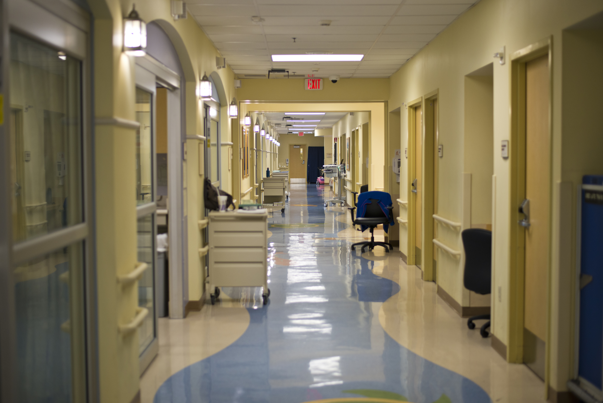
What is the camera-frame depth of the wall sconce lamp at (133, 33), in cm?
286.7
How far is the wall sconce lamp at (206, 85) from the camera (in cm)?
523.4
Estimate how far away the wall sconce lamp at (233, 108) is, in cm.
725.4
